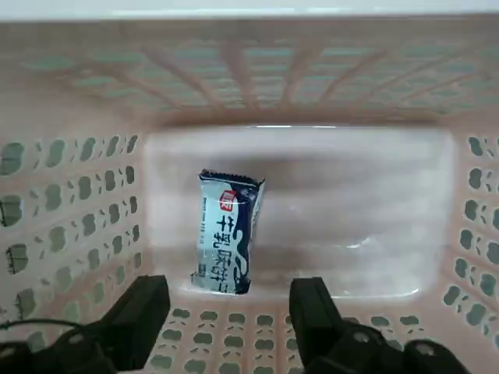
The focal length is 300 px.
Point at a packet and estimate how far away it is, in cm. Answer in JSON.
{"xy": [227, 233], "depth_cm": 22.0}
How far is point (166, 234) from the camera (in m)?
0.244
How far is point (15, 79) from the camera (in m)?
0.092
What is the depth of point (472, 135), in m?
0.199
